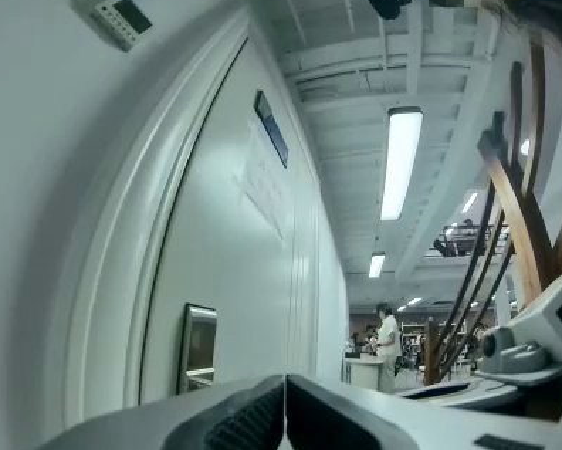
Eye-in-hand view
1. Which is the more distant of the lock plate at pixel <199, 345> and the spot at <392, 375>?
The spot at <392, 375>.
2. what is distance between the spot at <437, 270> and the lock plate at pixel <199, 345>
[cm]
~389 cm.
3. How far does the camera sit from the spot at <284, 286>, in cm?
~69 cm.
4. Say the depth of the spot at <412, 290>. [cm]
~323 cm.
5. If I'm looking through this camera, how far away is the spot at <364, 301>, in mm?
~3470 mm.
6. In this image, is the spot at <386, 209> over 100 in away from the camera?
No.
